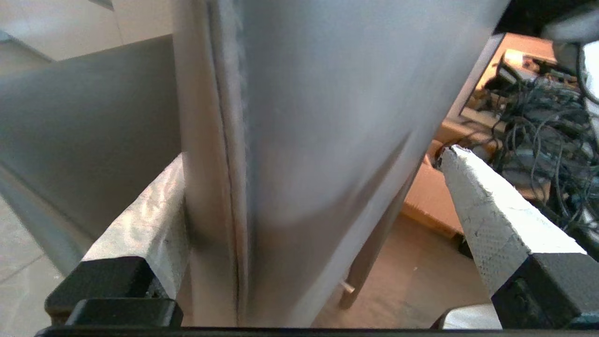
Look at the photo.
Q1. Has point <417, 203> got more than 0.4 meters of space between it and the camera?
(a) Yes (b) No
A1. (a) Yes

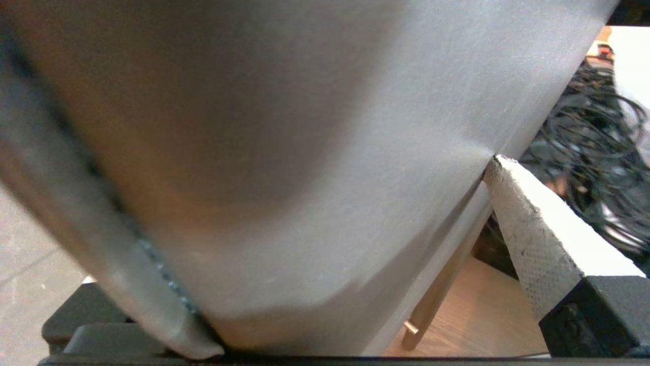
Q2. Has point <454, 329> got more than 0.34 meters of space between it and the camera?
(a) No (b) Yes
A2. (b) Yes

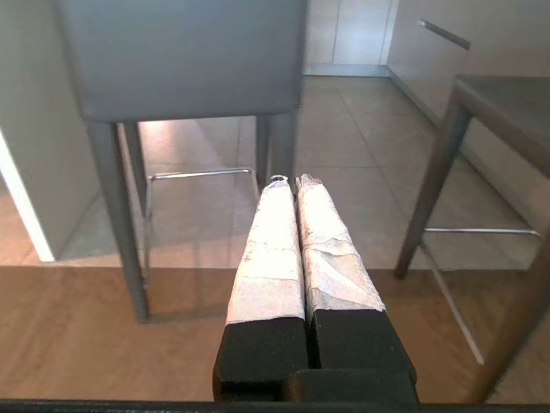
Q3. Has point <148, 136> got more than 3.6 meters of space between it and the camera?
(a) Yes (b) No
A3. (b) No

